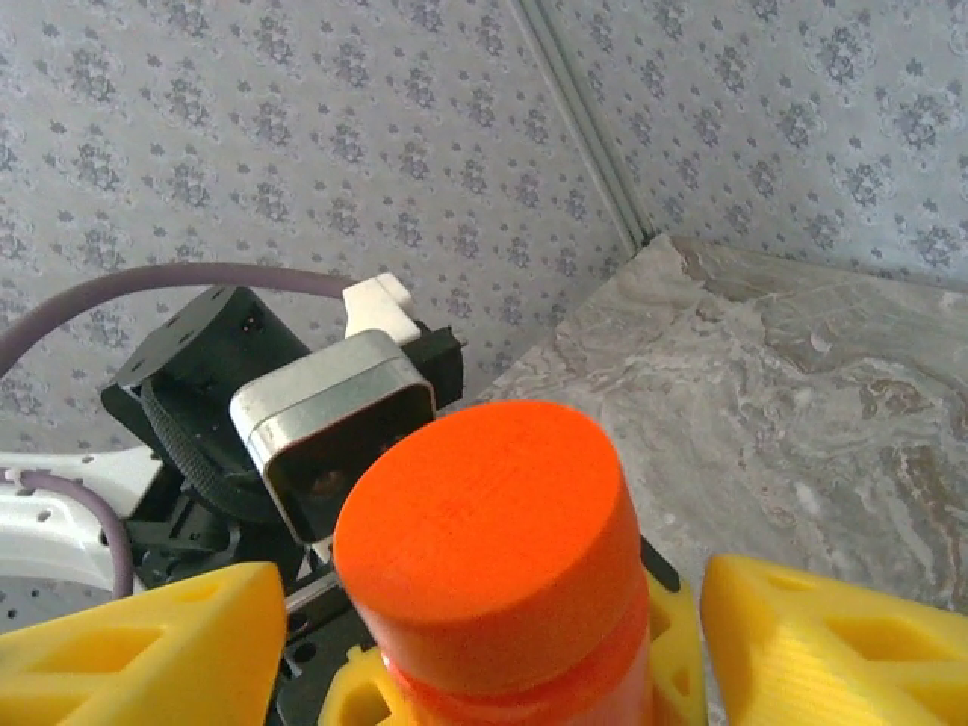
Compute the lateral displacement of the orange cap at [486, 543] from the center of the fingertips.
That's 1 mm left.

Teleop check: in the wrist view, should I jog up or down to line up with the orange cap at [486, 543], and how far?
Just 13 mm up.

